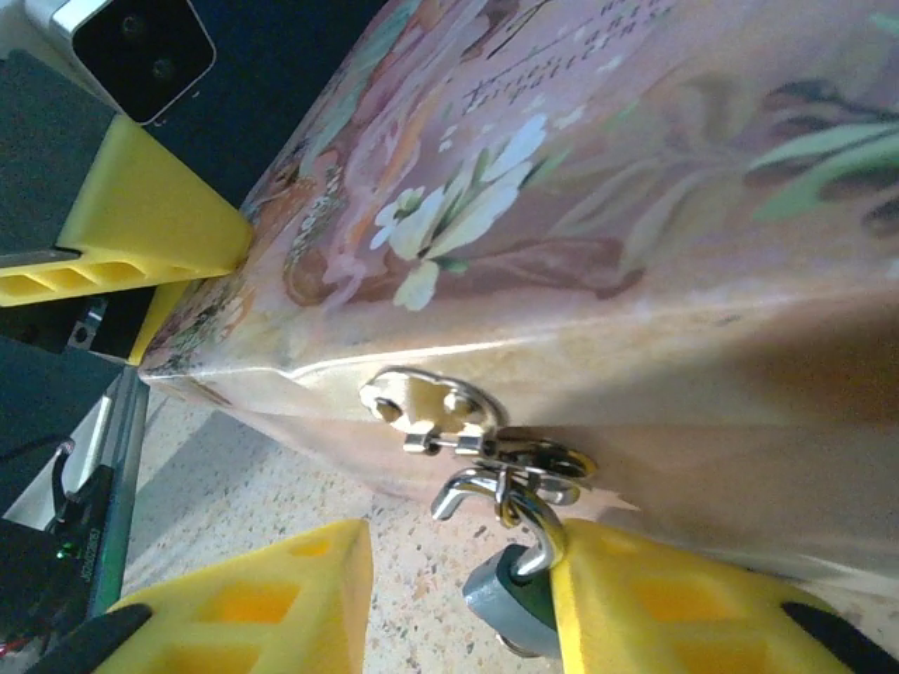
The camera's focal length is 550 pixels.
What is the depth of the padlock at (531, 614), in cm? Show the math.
Real size ≈ 1.7 cm
Endpoints: (483, 563), (559, 644)
Apparent size = √((559 - 483)² + (644 - 563)²) = 111 px
Distance from the camera = focal length · real size / apparent size = 550 · 1.7 / 111 = 8.4 cm
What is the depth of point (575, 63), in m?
0.07
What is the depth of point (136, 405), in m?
0.49
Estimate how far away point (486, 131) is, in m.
0.08
